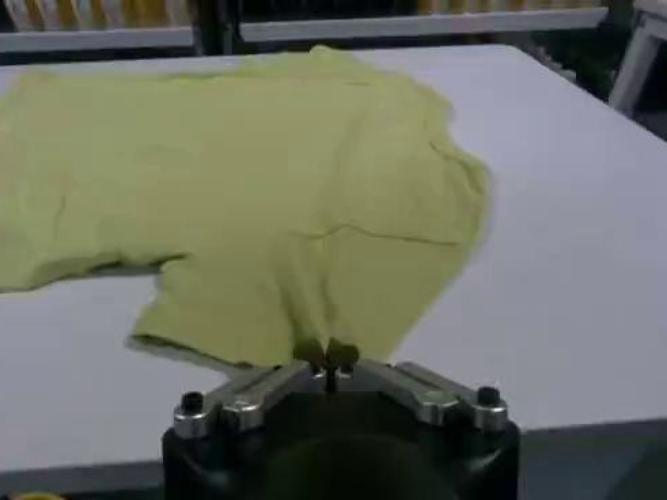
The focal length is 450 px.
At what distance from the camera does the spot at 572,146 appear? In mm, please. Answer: 428 millimetres
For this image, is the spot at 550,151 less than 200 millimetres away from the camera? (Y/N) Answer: N
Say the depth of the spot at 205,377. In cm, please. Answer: 22.1 centimetres
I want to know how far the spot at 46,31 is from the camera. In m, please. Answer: 1.034 metres
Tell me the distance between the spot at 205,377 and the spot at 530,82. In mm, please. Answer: 536 millimetres
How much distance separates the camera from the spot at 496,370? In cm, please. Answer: 22.8 centimetres
